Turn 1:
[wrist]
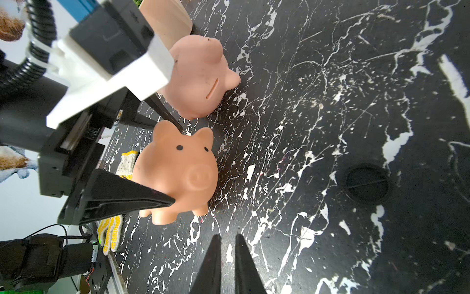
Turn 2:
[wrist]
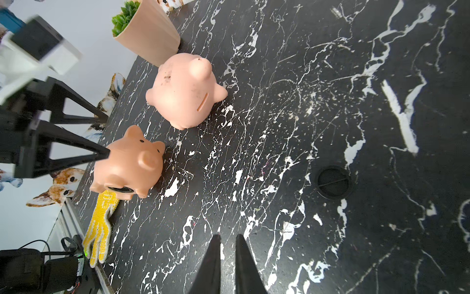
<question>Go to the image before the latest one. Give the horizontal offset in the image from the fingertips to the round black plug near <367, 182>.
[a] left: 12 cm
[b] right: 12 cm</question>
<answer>[b]</answer>
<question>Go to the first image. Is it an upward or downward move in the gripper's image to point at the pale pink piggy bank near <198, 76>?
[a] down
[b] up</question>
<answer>[b]</answer>
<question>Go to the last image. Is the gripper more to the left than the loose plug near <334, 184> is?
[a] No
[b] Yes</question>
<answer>[b]</answer>
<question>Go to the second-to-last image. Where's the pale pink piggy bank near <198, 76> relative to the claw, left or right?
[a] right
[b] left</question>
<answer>[b]</answer>
